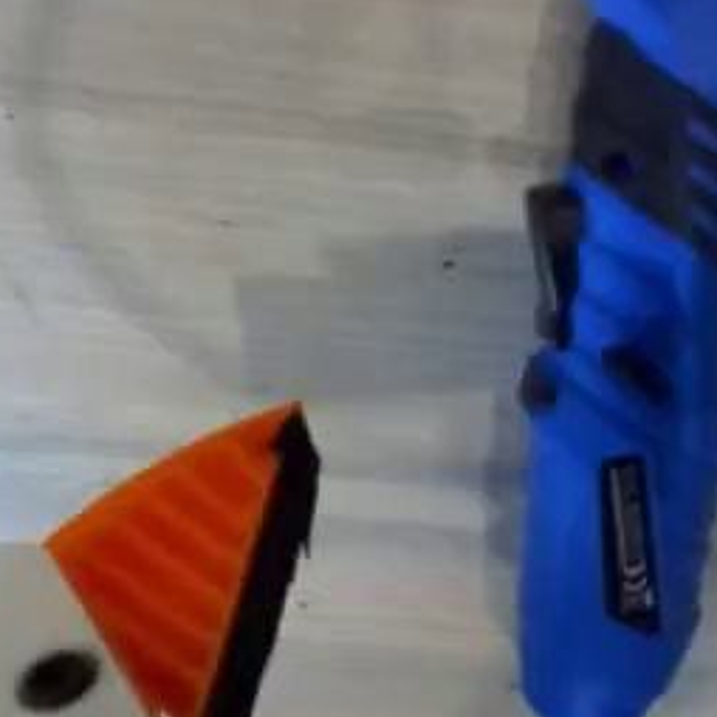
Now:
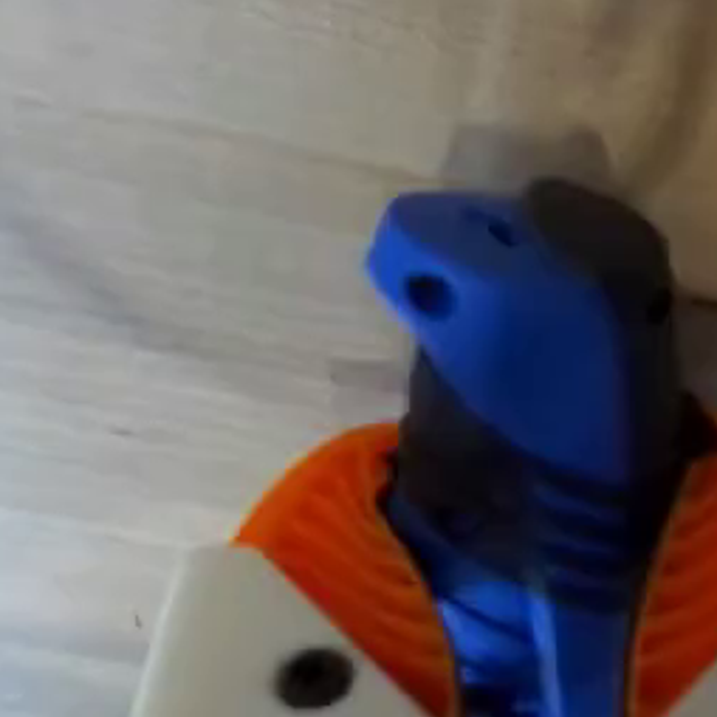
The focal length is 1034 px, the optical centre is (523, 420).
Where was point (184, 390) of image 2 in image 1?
[278, 172]
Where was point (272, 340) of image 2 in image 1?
[354, 114]
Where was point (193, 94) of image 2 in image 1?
out of view
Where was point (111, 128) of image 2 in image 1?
out of view
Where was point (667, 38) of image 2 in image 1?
out of view
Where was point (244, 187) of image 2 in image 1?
out of view
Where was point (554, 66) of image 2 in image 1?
out of view
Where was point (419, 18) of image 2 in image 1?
out of view
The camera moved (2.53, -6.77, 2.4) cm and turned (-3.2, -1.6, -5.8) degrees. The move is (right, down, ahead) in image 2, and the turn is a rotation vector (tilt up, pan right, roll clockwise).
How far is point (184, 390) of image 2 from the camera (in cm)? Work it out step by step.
In image 1: (278, 172)
Lens distortion: small
Corrected for the turn = (278, 172) rotated by (3.2, 1.6, 5.8) degrees = (334, 89)
Shift in y = 89 - 390 = -301 px
Pixels from centre = 89 - 420 = -331 px
Depth = (focal length × move down - pixels from centre × move ahead) / shift = (1034 × (-6.77) - (-331) × 2.4) / (-301) = (-7000.18 - (-794.4)) / (-301) = -6205.78 / (-301) = 20.6 cm
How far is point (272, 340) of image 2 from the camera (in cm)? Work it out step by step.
In image 1: (354, 114)
Lens distortion: small
Corrected for the turn = (354, 114) rotated by (3.2, 1.6, 5.8) degrees = (416, 37)
Shift in y = 37 - 340 = -303 px
Pixels from centre = 37 - 420 = -383 px
Depth = (focal length × move down - pixels from centre × move ahead) / shift = (1034 × (-6.77) - (-383) × 2.4) / (-303) = (-7000.18 - (-919.2)) / (-303) = -6080.98 / (-303) = 20.1 cm
